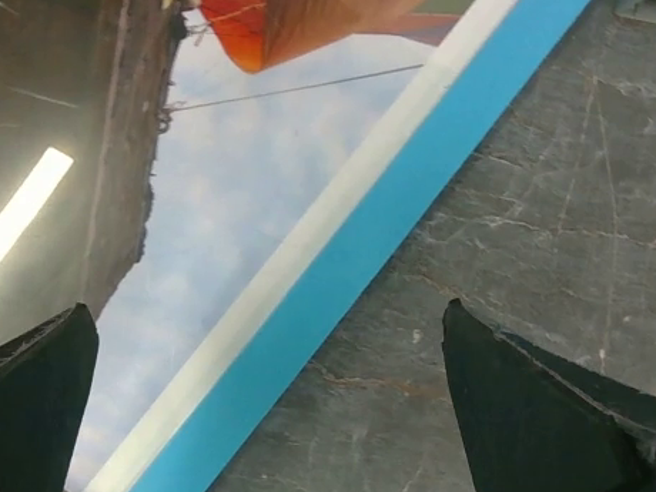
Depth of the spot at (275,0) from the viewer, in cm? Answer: Roughly 22.2 cm from the viewpoint.
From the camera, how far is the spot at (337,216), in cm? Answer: Close to 22.3 cm.
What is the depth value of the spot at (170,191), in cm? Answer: 22.1 cm, roughly.
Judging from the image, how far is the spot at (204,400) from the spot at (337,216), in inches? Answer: Approximately 3.2 in.
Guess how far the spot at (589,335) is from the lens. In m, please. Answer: The camera is 0.247 m from the spot at (589,335).
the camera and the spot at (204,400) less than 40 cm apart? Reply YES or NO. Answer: YES
